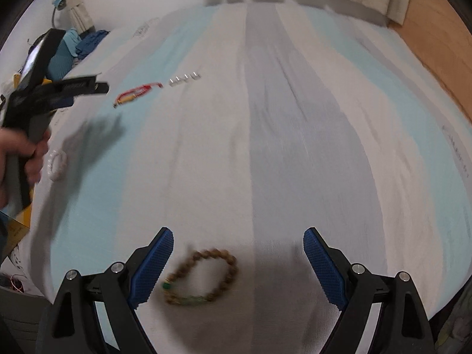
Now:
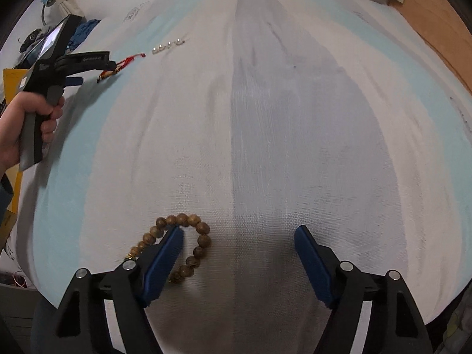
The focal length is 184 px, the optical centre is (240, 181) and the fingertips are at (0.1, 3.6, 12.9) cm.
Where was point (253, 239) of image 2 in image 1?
[269, 265]
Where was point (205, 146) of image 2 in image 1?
[229, 191]
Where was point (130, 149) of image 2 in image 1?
[161, 188]
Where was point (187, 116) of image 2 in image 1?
[212, 162]
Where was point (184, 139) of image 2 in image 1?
[211, 183]
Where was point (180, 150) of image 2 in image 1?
[208, 193]
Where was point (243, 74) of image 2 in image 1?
[259, 122]
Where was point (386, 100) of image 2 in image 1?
[380, 143]
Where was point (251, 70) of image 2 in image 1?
[265, 117]
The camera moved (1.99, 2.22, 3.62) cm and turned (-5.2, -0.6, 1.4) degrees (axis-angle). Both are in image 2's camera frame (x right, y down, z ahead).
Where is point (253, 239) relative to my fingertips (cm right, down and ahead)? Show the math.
In image 1: (269, 265)
Lens distortion: too large to triangulate
Depth ≈ 11.4 cm
Right of the camera = (x - centre x) * depth / focal length = (253 - 240) * 11.4 / 184 = 0.8 cm
Down from the camera = (y - centre y) * depth / focal length = (239 - 181) * 11.4 / 184 = 3.6 cm
From the fingertips = (right, down, depth) - fingertips = (0.8, 3.6, 11.4) - (0.1, 3.6, 12.9) = (0.7, 0.0, -1.5) cm
Would the fingertips close on that exact spot? yes
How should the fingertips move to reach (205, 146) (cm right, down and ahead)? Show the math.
In image 1: (229, 191)
Lens distortion: small
With the camera's turn undone = (229, 191) rotated by (5.2, 0.6, -1.4) degrees = (231, 175)
Parallax in y = 175 - 146 = 29 px
Pixels from centre = 175 - 181 = -6 px
Depth = (focal length * move down - pixels from centre * move ahead) / parallax = (184 * 2.22 - (-6) * 3.62) / 29 = (408.48 - (-21.72)) / 29 = 430.2 / 29 = 14.8 cm
Right of the camera = (x - centre x) * depth / focal length = (205 - 240) * 14.8 / 184 = -2.8 cm
Down from the camera = (y - centre y) * depth / focal length = (146 - 181) * 14.8 / 184 = -2.8 cm
From the fingertips = (right, down, depth) - fingertips = (-2.8, -2.8, 14.8) - (0.1, 3.6, 12.9) = (-2.9, -6.4, 1.9) cm
Would the fingertips close on that exact spot? no
